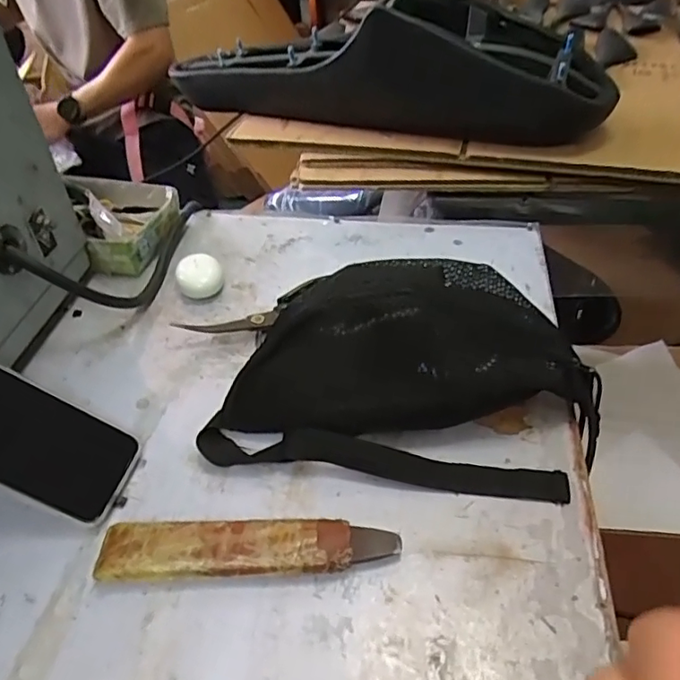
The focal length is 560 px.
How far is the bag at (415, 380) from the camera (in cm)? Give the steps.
Opposite edges: (226, 392), (599, 433)
Actual span ≈ 28.1 cm
Apparent span = √((599 - 226)² + (433 - 392)²) = 375 px
Distance from the camera = focal length × actual span / apparent span = 560 × 28.1 / 375 = 42.0 cm
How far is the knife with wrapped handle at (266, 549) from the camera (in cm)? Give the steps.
Opposite edges: (100, 551), (402, 547)
Actual span ≈ 19.4 cm
Apparent span = √((402 - 100)² + (551 - 547)²) = 302 px
Distance from the camera = focal length × actual span / apparent span = 560 × 19.4 / 302 = 36.0 cm
